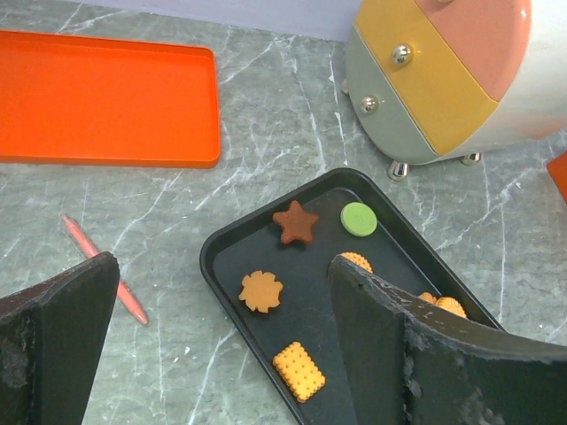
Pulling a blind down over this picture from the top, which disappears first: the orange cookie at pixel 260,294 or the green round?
the green round
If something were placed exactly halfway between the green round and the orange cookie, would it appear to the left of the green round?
yes
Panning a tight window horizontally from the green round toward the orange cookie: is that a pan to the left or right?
left
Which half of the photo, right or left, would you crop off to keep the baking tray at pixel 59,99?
right
